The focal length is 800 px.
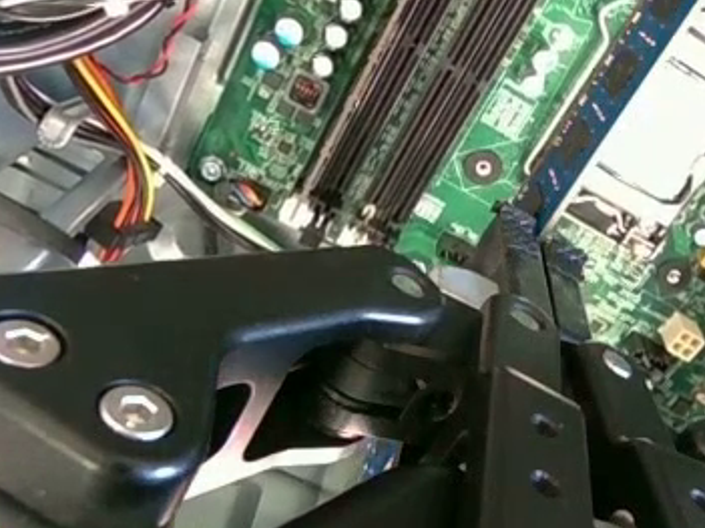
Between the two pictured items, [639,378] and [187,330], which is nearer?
[187,330]

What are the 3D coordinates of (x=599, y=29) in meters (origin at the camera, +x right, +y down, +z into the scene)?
(0.071, -0.067, 0.225)

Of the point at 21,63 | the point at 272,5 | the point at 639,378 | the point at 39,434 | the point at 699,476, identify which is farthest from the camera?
the point at 272,5

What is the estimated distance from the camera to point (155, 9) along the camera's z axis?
18.7cm

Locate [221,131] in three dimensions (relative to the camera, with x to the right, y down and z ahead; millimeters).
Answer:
(-39, -40, 257)

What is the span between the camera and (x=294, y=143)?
0.834 ft

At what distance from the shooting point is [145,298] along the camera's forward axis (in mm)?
90

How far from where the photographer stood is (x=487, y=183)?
0.826ft

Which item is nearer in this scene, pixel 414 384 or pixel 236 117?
pixel 414 384

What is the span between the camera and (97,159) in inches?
10.59

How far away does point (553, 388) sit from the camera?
0.336 ft

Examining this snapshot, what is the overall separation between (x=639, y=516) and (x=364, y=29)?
17.4cm

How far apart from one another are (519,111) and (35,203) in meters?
0.162

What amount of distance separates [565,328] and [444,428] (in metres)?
0.035

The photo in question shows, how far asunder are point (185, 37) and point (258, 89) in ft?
0.089

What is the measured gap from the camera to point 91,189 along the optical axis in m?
0.239

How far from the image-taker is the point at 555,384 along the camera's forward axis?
103mm

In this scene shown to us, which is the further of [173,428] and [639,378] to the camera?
[639,378]

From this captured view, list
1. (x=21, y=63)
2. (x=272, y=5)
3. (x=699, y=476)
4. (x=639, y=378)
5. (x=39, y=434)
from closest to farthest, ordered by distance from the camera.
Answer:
(x=39, y=434) < (x=699, y=476) < (x=639, y=378) < (x=21, y=63) < (x=272, y=5)

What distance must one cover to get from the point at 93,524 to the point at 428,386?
2.06 inches

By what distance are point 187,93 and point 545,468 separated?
0.669 ft

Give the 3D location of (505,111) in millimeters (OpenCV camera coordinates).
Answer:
(46, -46, 241)

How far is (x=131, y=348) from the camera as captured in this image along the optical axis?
0.269 feet
